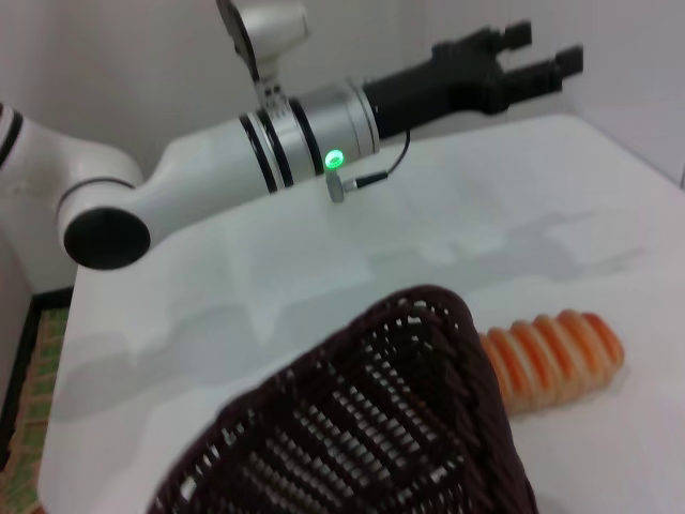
Query: I'm wondering how far point 258,131 is from the loaf seen at 551,357.
Result: ~25.6 cm
Query: Which is nearer to us in this shot, the loaf seen at 551,357 or point 63,402?
Result: the loaf seen at 551,357
Query: Compute the depth of point 172,200 in camera coordinates.
Result: ~43.2 cm
